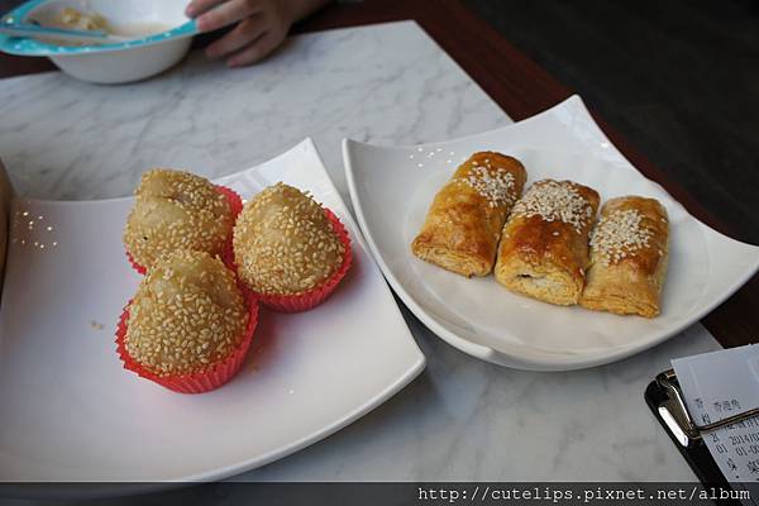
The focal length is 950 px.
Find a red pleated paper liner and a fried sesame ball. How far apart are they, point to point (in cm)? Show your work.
Red pleated paper liner: at (197, 377), depth ≈ 37.7 cm
Fried sesame ball: at (186, 314), depth ≈ 37.7 cm
Difference in the image plane ≈ 2.6 cm
Depth difference = 37.7 − 37.7 = 0.0 cm
Distance = √(difference in the image plane² + depth difference²) = √(2.6² + 0.0²) = 2.6 cm
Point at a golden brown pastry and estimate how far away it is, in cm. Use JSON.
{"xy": [471, 214], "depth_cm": 45.1}
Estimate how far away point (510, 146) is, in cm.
51.1
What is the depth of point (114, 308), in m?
0.427
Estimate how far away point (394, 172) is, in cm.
48.9
